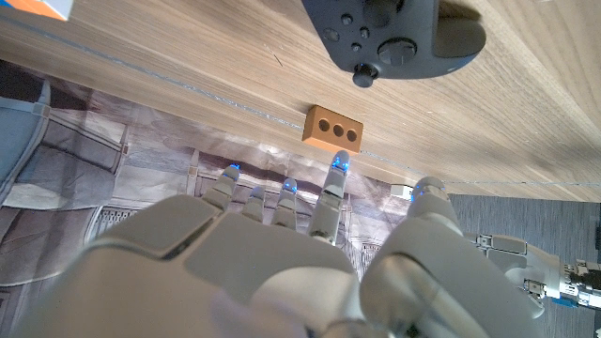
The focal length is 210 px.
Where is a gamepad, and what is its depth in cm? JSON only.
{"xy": [394, 34], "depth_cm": 12.4}
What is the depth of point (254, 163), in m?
0.67
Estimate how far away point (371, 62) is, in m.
0.15
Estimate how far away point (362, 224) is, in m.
0.88
